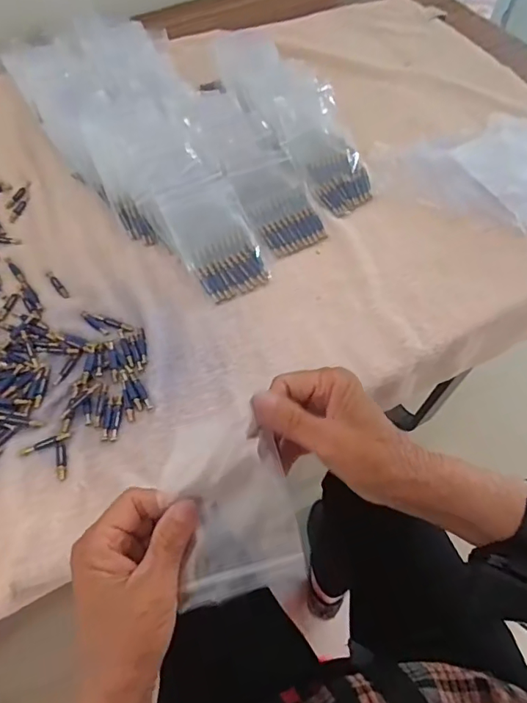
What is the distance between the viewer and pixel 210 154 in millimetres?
498

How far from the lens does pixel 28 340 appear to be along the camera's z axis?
0.437 m

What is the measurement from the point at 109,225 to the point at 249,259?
162mm

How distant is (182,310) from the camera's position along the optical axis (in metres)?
0.454

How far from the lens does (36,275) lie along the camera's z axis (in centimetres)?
47.8

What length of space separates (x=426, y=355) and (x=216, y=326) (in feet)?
0.639

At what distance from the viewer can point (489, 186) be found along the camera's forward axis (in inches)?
20.41

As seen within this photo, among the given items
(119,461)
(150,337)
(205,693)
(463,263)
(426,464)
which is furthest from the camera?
(205,693)

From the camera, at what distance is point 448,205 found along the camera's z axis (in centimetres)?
51.6

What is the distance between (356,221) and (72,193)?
316mm

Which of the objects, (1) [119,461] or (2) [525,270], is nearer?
(1) [119,461]

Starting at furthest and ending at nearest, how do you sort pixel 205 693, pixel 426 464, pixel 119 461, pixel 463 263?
pixel 205 693
pixel 463 263
pixel 119 461
pixel 426 464

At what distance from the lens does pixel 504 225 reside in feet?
1.617

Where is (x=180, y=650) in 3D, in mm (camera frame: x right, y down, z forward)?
(-98, 355, 568)

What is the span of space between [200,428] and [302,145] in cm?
33.5

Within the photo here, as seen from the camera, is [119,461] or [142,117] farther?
[142,117]

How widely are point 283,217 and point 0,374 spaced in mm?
313

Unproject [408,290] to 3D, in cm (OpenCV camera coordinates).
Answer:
(14.2, -6.0, 46.8)

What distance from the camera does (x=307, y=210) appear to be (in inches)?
20.21

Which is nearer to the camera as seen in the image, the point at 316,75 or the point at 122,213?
the point at 122,213

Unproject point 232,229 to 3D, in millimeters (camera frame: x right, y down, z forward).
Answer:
(-32, -125, 489)

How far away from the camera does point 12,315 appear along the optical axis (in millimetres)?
453

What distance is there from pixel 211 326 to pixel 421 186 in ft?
0.952
